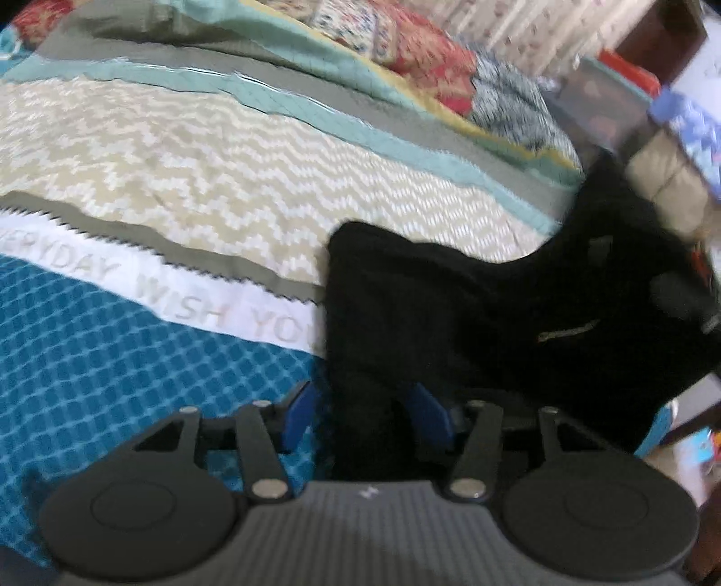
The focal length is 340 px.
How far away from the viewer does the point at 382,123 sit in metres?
0.501

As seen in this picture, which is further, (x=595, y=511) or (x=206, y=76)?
(x=206, y=76)

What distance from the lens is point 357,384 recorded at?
17.5 cm

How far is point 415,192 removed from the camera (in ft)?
1.347

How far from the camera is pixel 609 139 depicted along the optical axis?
2.885ft

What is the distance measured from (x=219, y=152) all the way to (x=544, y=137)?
0.853m

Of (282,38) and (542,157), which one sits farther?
(542,157)

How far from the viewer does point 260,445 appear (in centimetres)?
7.4

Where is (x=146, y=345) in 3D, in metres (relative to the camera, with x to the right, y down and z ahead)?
(-0.125, 0.020, 0.158)

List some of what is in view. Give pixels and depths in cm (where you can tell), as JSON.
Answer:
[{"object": "black pants", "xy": [473, 307]}, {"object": "patterned bedspread", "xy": [180, 171], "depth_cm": 23.5}]

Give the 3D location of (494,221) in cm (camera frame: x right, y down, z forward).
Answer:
(17.9, -12.7, 44.6)

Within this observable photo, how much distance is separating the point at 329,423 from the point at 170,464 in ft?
0.413

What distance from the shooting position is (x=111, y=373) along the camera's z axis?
0.137 metres

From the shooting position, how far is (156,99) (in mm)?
286

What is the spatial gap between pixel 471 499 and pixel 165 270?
8.41 inches

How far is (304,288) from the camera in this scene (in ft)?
0.791

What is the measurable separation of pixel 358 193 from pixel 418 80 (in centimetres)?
43.4

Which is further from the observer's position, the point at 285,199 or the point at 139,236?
the point at 285,199
